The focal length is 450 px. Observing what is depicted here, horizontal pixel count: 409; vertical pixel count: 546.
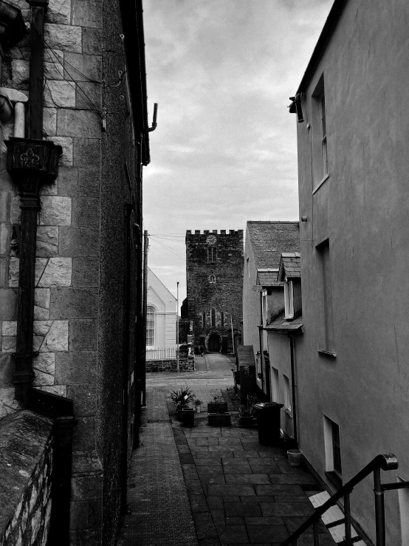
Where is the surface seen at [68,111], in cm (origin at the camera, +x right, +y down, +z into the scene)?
(-132, -157, 439)

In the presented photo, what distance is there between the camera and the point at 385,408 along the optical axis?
584 centimetres

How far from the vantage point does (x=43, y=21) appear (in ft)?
14.1

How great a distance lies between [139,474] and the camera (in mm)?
9680

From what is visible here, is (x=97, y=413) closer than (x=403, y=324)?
Yes

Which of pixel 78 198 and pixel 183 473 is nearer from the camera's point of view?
pixel 78 198

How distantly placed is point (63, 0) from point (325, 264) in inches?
261

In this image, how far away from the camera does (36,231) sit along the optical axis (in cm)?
416

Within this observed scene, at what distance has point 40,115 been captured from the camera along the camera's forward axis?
4230 mm

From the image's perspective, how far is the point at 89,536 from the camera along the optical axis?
408cm

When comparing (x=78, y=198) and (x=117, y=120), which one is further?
(x=117, y=120)

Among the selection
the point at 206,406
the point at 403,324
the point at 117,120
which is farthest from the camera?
the point at 206,406

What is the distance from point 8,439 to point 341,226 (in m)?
6.05

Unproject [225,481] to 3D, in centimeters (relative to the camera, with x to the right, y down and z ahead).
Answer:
(44, 434, 946)

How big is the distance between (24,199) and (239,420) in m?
12.7

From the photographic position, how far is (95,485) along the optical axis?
13.6 ft

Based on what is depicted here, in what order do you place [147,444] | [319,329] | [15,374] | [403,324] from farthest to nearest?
[147,444], [319,329], [403,324], [15,374]

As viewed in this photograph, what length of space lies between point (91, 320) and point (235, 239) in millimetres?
54871

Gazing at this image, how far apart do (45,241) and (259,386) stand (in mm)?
16880

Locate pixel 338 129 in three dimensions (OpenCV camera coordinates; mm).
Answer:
(2273, -2429, 7691)

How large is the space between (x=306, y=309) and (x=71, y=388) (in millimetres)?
7137

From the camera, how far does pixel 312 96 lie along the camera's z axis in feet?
31.7

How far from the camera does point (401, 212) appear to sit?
17.4 ft
